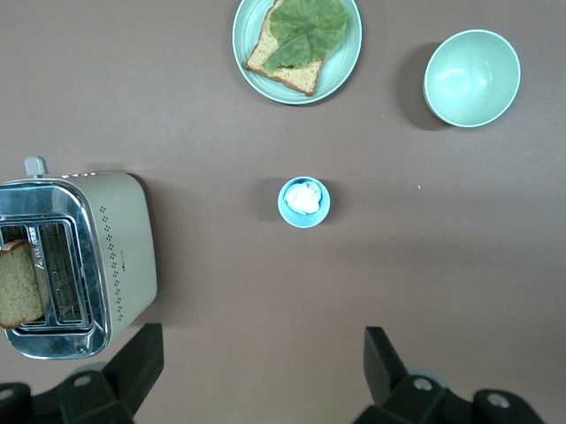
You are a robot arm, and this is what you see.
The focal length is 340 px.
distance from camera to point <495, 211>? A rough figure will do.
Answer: 58 cm
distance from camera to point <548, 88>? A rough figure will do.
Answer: 54 cm
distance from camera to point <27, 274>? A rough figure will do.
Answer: 46 cm
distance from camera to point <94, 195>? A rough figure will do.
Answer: 46 cm
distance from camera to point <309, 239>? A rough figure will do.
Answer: 60 cm
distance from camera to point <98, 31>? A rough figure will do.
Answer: 56 cm
